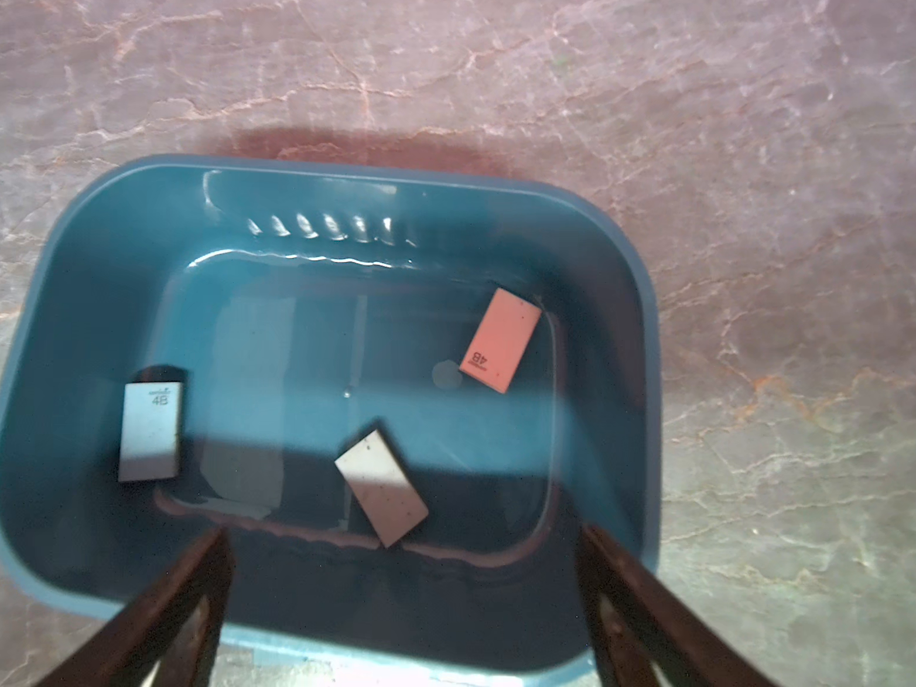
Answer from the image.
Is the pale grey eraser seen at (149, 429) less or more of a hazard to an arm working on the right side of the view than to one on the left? Less.
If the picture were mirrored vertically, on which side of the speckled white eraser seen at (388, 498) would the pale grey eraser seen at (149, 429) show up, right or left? Left.
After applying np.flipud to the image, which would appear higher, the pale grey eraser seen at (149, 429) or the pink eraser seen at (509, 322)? The pale grey eraser.
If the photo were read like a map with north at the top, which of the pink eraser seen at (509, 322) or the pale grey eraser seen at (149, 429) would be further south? The pale grey eraser.
